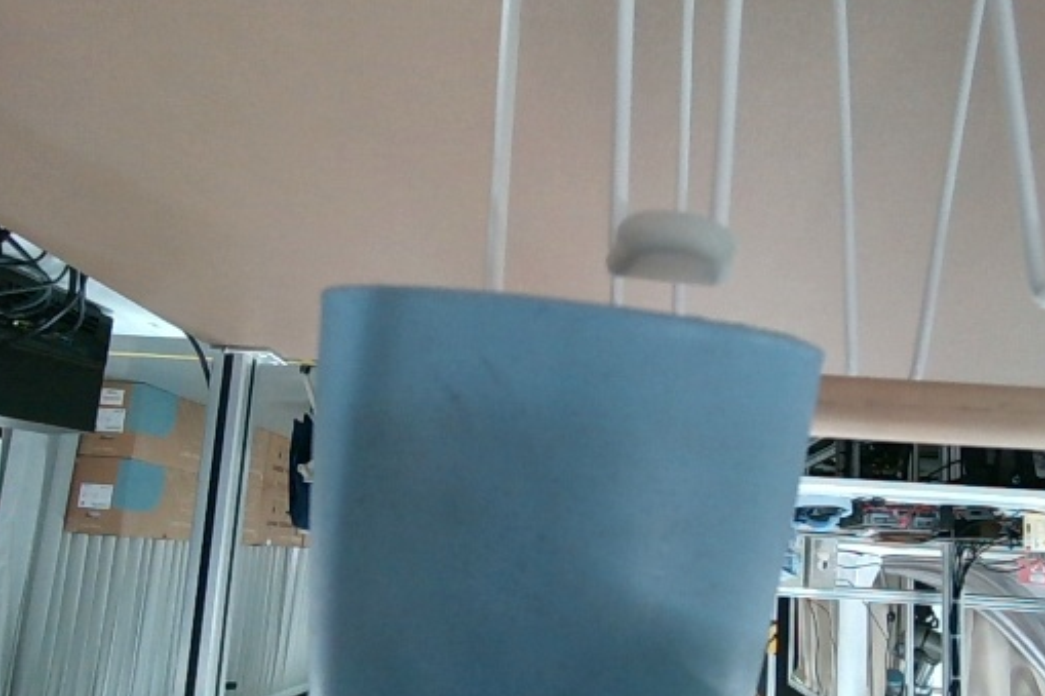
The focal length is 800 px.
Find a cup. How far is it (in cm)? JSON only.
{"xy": [547, 623], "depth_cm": 11.2}
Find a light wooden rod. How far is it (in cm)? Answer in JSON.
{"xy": [1017, 413], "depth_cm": 16.7}
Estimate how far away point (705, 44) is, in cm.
31.7
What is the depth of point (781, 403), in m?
0.12
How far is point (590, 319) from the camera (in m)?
0.10
